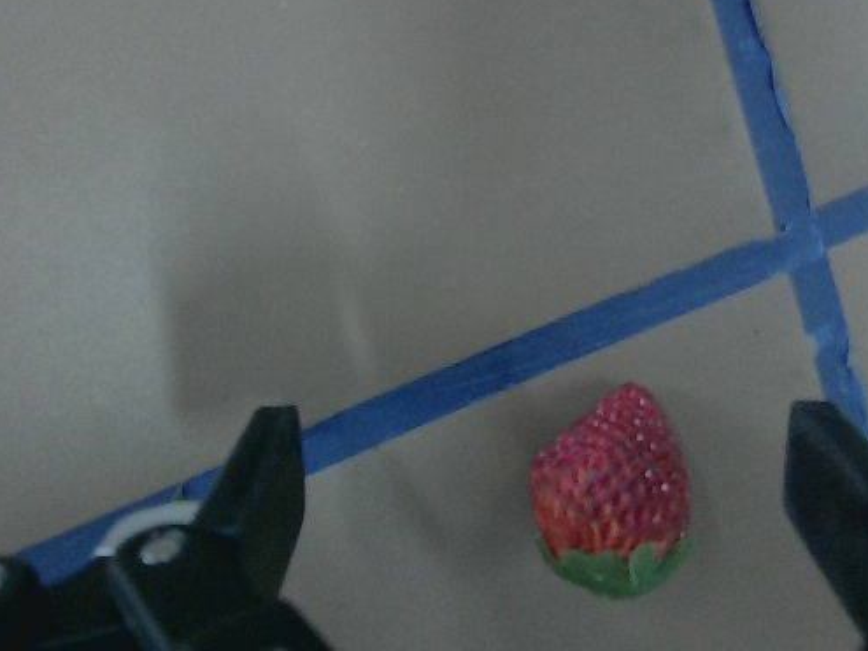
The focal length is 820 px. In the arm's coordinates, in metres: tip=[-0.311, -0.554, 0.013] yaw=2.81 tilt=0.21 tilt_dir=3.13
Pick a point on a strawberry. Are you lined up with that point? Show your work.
Strawberry: at (607, 485)
Spot straight below the gripper: (528, 404)
Gap right in the image ≈ 0.009 m
Gap up in the image ≈ -0.008 m
Image right, in the arm's axes = (cos(yaw), sin(yaw)) = (cos(2.81), sin(2.81)) = (-0.946, 0.326)
Image up, in the arm's axes = (-sin(yaw), cos(yaw)) = (-0.326, -0.946)
Move = gap right × image right + gap up × image up = 0.009 × (-0.946, 0.326) + (-0.008) × (-0.326, -0.946) = (-0.006, 0.011) m
New position = tip + move = (-0.311, -0.554) + (-0.006, 0.011) = (-0.317, -0.543) m
Distance to move = √((-0.006)² + 0.011²) = 0.013 m
Lined up (within 0.02 m)? 0.013 < 0.02, so yes
